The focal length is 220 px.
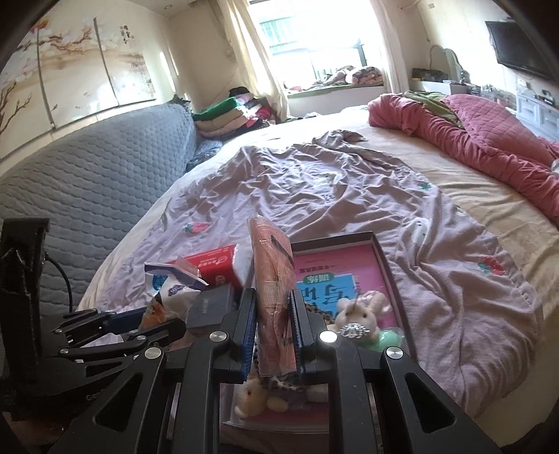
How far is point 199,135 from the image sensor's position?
1.725 metres

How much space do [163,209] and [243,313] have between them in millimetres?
919

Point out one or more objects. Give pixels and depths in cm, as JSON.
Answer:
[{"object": "tray", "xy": [382, 260], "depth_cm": 32.0}]

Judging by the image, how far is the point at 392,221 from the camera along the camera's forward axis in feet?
1.311

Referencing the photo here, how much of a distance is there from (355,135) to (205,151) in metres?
1.118

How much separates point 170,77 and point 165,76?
0.437ft

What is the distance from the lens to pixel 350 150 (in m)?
0.699

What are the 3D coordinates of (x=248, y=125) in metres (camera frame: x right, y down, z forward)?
(-0.251, -1.046, 1.784)

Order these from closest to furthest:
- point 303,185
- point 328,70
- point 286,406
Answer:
point 286,406 → point 303,185 → point 328,70

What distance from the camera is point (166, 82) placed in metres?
1.621

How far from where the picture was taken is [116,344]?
10.1 cm

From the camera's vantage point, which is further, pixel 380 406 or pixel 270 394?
pixel 270 394

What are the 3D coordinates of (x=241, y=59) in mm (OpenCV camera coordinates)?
(-419, -2217, 1962)

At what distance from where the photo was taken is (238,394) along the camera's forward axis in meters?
0.207

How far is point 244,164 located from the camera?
30.73 inches

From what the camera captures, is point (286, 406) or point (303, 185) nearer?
point (286, 406)

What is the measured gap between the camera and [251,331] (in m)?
0.092

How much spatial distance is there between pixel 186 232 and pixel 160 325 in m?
0.516
